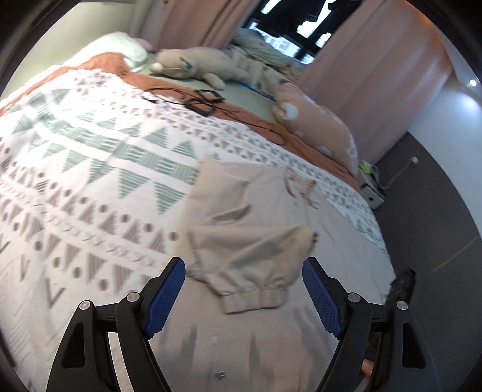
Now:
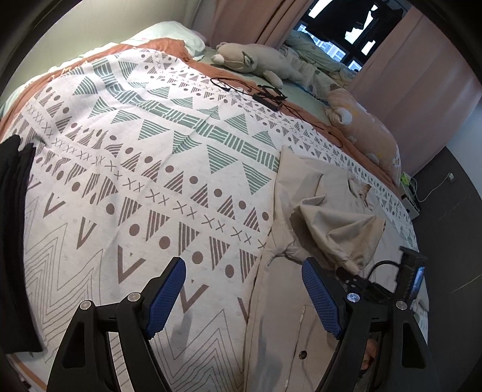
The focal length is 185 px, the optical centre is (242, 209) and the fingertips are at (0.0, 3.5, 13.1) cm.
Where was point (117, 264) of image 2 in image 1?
[46, 293]
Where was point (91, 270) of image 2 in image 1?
[30, 299]
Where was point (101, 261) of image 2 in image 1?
[35, 292]
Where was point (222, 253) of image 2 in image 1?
[123, 279]
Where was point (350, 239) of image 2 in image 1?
[269, 257]
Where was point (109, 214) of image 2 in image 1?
[38, 250]
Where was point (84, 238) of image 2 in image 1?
[24, 272]
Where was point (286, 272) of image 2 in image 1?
[192, 293]
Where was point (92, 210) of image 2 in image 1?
[28, 248]
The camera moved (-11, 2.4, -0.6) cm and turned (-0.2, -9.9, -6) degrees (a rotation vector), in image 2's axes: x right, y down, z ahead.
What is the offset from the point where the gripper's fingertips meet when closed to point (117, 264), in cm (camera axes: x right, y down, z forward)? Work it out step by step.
Match in image 1: (46, 293)
Lens distortion: too large to triangulate
Estimated depth ≈ 17.2 cm
Right of the camera ≈ -14.4 cm
Down from the camera ≈ 6.3 cm
From the fingertips = (right, down, depth) - fingertips = (-14.4, 6.3, 17.2) - (0.0, 3.5, 13.1) = (-14.4, 2.8, 4.1) cm
Between the fingers? no
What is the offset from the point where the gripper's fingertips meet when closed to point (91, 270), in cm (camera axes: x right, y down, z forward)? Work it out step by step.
Match in image 1: (30, 299)
Lens distortion: too large to triangulate
Estimated depth ≈ 14.5 cm
Right of the camera ≈ -16.6 cm
Down from the camera ≈ 6.7 cm
From the fingertips = (right, down, depth) - fingertips = (-16.6, 6.7, 14.5) - (0.0, 3.5, 13.1) = (-16.6, 3.2, 1.4) cm
Between the fingers? no
